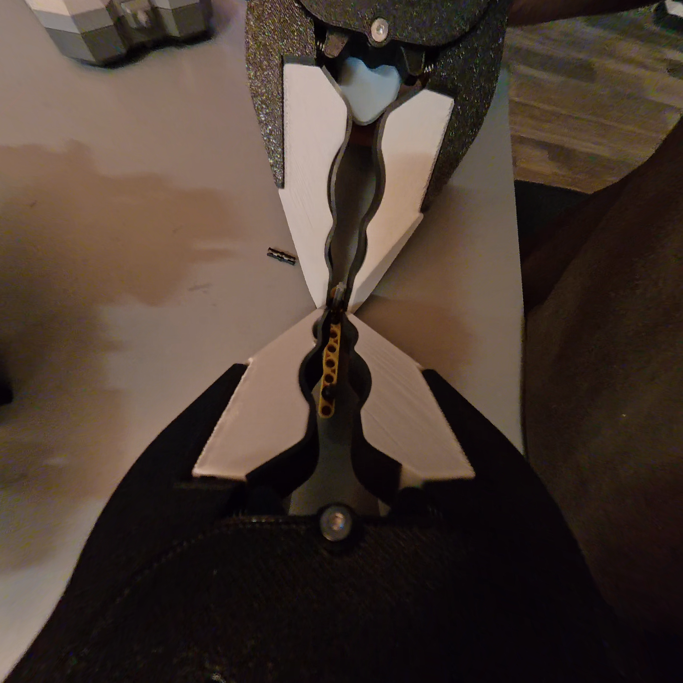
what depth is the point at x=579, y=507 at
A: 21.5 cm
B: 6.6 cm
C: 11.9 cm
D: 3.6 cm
C
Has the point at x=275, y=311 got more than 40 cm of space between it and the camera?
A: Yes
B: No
B
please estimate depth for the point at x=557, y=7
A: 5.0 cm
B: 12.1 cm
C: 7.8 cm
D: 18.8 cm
D
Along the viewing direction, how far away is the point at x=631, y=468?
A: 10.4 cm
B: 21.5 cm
A
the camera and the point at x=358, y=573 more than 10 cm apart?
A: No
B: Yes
A
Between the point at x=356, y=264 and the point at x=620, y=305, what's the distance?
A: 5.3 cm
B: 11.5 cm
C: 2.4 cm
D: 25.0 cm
B
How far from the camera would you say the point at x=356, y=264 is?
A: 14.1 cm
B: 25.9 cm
A
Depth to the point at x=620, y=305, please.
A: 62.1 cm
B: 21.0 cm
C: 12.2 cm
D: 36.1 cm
C
